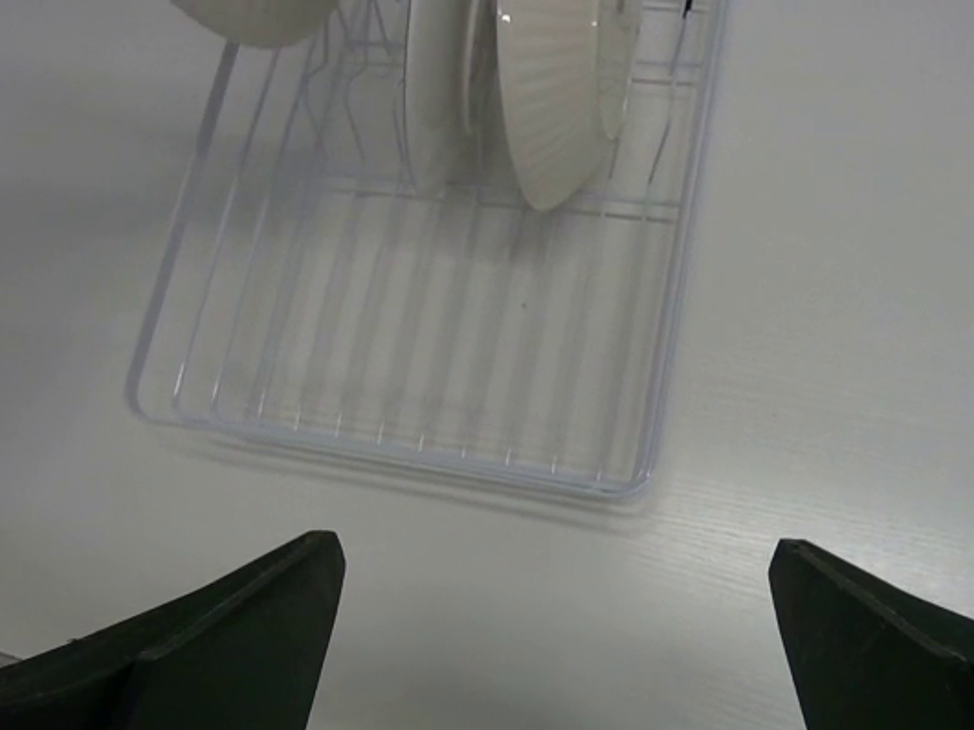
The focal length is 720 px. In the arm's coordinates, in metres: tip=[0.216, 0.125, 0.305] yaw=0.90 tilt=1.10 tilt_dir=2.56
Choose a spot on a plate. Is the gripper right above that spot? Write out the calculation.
Plate: pixel (564, 50)
Going straight down, the gripper lands at: (642, 601)
Gap right in the image ≈ -0.019 m
Gap up in the image ≈ 0.258 m
Image right, in the arm's axes = (cos(yaw), sin(yaw)) = (cos(0.90), sin(0.90)) = (0.622, 0.783)
Image up, in the arm's axes = (-sin(yaw), cos(yaw)) = (-0.783, 0.622)
Move = gap right × image right + gap up × image up = -0.019 × (0.622, 0.783) + 0.258 × (-0.783, 0.622) = (-0.214, 0.146) m
Goal = tip + move = (0.216, 0.125) + (-0.214, 0.146) = (0.002, 0.271) m
Length of the move = √((-0.214)² + 0.146²) = 0.259 m
Lined up (within 0.02 m)? 0.259 ≥ 0.02, so no
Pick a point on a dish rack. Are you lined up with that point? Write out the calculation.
Dish rack: pixel (459, 331)
Going straight down, the gripper lands at: (642, 601)
Gap right in the image ≈ -0.120 m
Gap up in the image ≈ 0.187 m
Image right, in the arm's axes = (cos(yaw), sin(yaw)) = (cos(0.90), sin(0.90)) = (0.622, 0.783)
Image up, in the arm's axes = (-sin(yaw), cos(yaw)) = (-0.783, 0.622)
Move = gap right × image right + gap up × image up = -0.120 × (0.622, 0.783) + 0.187 × (-0.783, 0.622) = (-0.221, 0.022) m
Goal = tip + move = (0.216, 0.125) + (-0.221, 0.022) = (-0.005, 0.147) m
Length of the move = √((-0.221)² + 0.022²) = 0.222 m
Lined up (within 0.02 m)? 0.222 ≥ 0.02, so no
